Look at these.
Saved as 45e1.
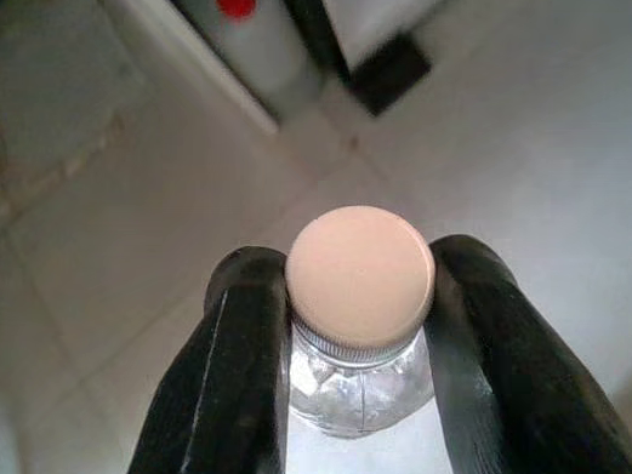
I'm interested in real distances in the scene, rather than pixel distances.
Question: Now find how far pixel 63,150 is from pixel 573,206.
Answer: 34.3 in.

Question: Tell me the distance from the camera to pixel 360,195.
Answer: 29.1 in.

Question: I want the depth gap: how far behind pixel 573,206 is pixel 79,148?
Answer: 10.8 in.

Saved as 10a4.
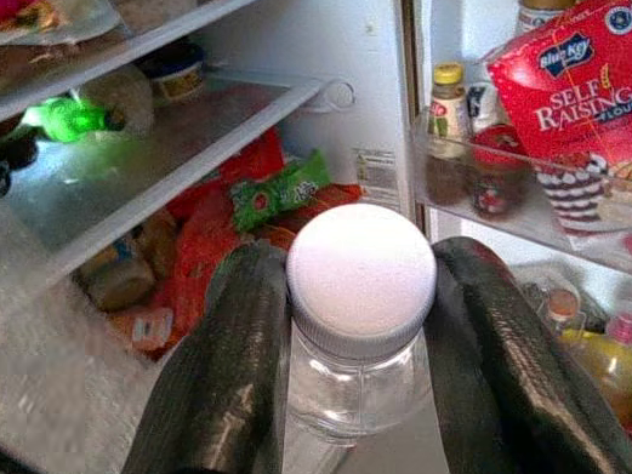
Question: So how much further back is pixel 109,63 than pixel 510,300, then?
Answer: 13.3 in.

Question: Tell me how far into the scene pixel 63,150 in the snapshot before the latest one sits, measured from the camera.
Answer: 36.6 in.

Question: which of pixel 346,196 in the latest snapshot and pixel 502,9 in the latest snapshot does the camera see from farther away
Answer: Pixel 346,196 in the latest snapshot.

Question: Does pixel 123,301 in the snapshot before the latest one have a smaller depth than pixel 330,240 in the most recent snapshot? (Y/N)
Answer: N.

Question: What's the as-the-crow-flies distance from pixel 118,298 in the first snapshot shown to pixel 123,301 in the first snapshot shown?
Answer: 0.4 in.

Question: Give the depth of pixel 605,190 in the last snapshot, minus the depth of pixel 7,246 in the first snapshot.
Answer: -19.8 in.

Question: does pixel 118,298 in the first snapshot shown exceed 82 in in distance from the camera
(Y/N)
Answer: N.

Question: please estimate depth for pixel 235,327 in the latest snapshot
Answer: 2.8 in.

